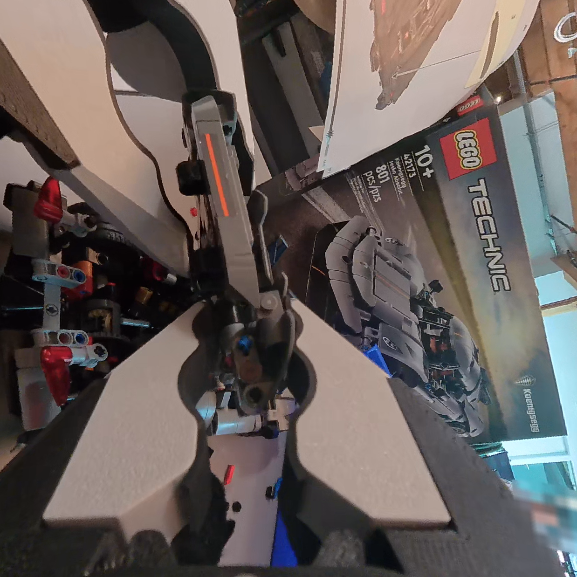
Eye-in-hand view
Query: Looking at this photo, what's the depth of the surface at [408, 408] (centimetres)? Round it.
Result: 9cm
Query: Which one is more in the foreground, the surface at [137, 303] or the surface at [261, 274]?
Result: the surface at [261, 274]
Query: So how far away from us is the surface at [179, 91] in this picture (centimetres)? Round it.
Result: 16cm
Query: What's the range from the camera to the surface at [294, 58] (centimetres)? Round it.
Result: 121cm
